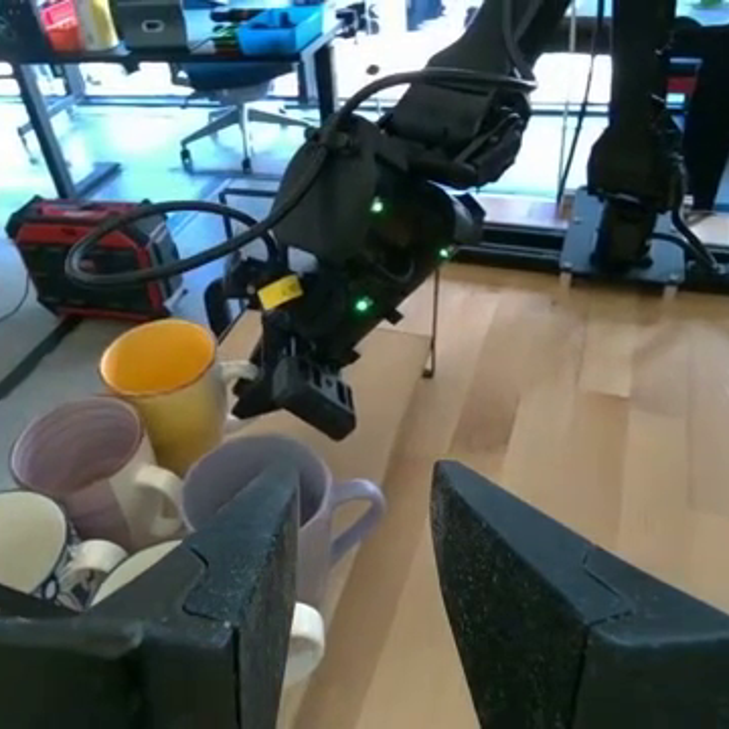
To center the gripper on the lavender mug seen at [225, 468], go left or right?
left

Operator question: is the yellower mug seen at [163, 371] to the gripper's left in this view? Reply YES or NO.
YES

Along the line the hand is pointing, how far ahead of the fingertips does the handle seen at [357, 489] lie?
about 24.6 centimetres

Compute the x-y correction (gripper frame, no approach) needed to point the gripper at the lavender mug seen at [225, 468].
left: 5.8 centimetres and down: 14.0 centimetres

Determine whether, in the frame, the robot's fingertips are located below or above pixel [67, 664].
above

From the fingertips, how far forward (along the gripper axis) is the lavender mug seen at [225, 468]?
about 26.5 centimetres

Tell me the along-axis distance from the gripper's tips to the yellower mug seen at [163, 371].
about 36.5 centimetres

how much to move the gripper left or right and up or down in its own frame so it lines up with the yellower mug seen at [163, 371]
left: 11.6 centimetres and down: 11.3 centimetres

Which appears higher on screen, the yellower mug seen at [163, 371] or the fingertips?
the yellower mug seen at [163, 371]

